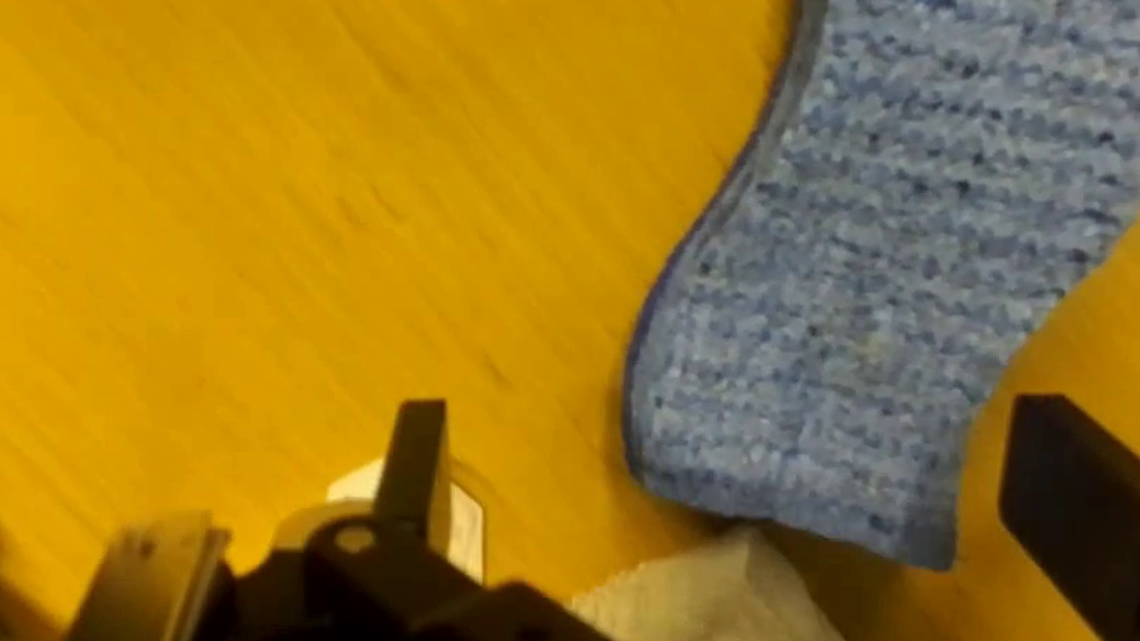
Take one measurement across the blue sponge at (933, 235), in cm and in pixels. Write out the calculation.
Physical size ≈ 5.9 cm
Opposite edges: (740, 157), (1066, 290)
Apparent size = √((1066 - 740)² + (290 - 157)²) = 352 px
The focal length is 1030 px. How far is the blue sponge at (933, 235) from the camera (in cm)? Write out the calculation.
Depth = focal length · physical size / apparent size = 1030 · 5.9 / 352 = 17.3 cm
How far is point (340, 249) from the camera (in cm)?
21.0
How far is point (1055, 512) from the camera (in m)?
0.15
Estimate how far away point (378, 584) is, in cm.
10.7
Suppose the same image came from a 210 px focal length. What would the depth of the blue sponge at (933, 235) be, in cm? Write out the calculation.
Depth = focal length · physical size / apparent size = 210 · 5.9 / 352 = 3.5 cm
